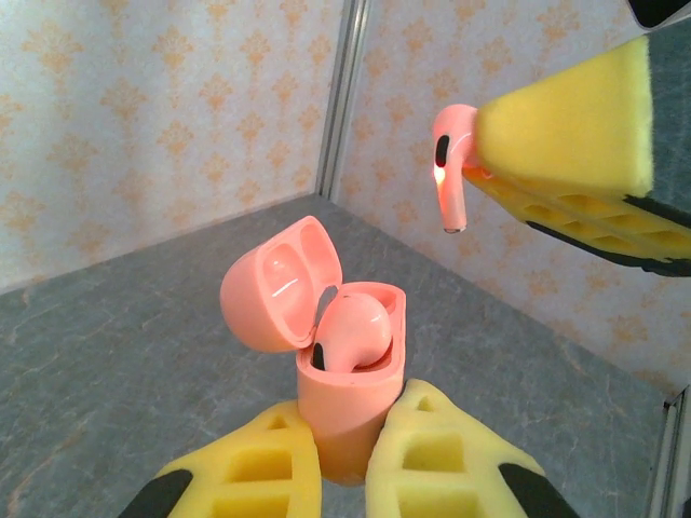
**Question:** Which one is deeper in the image, the point at x=611, y=296 or the lid at x=280, y=288?
**Answer:** point at x=611, y=296

**Question:** I'm trying to tell which is farther from the camera, the point at x=139, y=387 or the coral case at x=347, y=380.
**Answer:** point at x=139, y=387

**Question:** How far is the coral case at x=347, y=380 away from the lid at x=280, y=288 (cm)? Number only.
**Answer:** 2.5

**Question:** the depth at the point at x=597, y=417 (cm)? Number only.
**Answer:** 54.1

**Question:** From the camera, how far is the point at x=56, y=370 (cm)? Number only.
**Answer:** 45.7

**Question:** How distant is the point at x=611, y=296 from the point at x=56, y=370 (cm)? Number only.
**Answer:** 75.7

**Question:** Estimate how far the point at x=215, y=173 lies from the point at x=207, y=70 in the physical scene. [cm] Number only.
**Answer:** 16.5

**Question:** Check whether the distance from the camera to the point at x=207, y=175 is below 43 centimeters.
**Answer:** no

